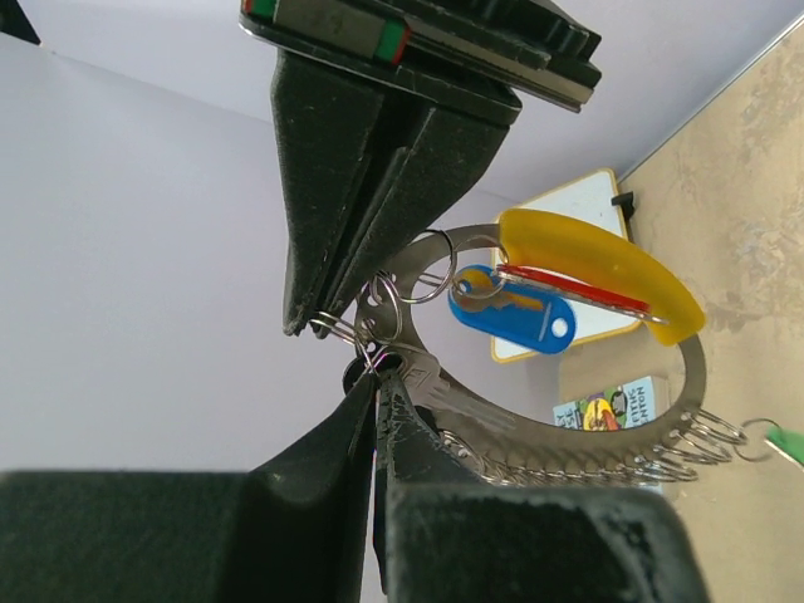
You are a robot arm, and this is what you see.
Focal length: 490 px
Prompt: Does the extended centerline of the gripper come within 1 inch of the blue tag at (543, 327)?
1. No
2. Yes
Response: 1

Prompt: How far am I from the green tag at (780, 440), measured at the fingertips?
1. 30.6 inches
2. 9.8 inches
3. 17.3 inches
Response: 3

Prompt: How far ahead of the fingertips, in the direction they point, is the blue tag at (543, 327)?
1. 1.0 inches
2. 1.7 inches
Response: 1

